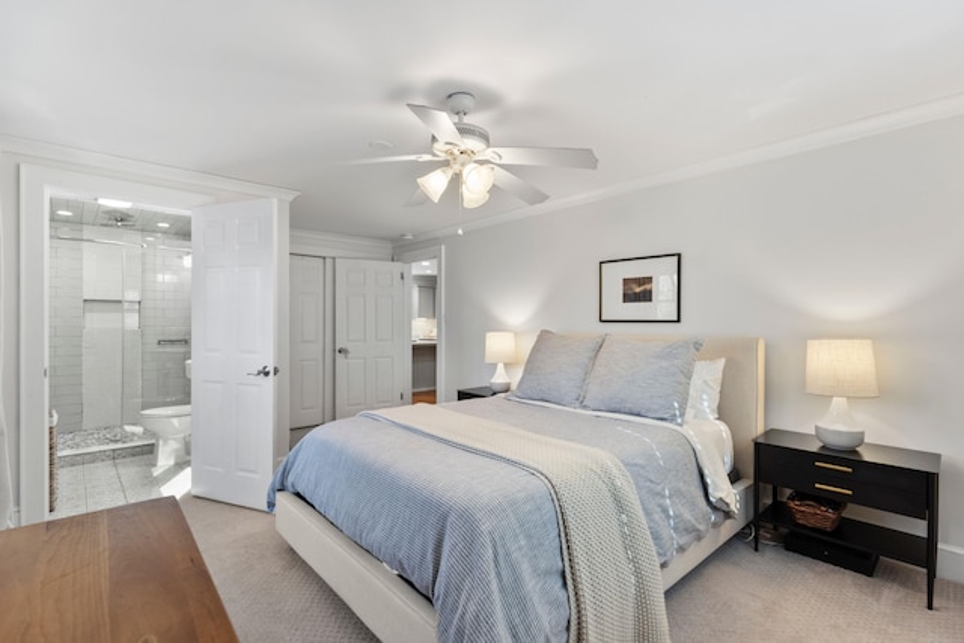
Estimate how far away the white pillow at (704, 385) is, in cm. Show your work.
Opposite edges: (710, 359), (702, 419)
True size ~ 37.3 cm
Size in the image = sqrt((710 - 702)**2 + (419 - 359)**2) = 61 px
Focal length ~ 460 px
Distance = focal length * true size / size in the image = 460 * 37.3 / 61 = 281.3 cm
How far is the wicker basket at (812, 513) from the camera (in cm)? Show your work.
Opposite edges: (785, 501), (842, 515)
True size ~ 31.5 cm
Size in the image = sqrt((842 - 785)**2 + (515 - 501)**2) = 59 px
Distance = focal length * true size / size in the image = 460 * 31.5 / 59 = 245.6 cm
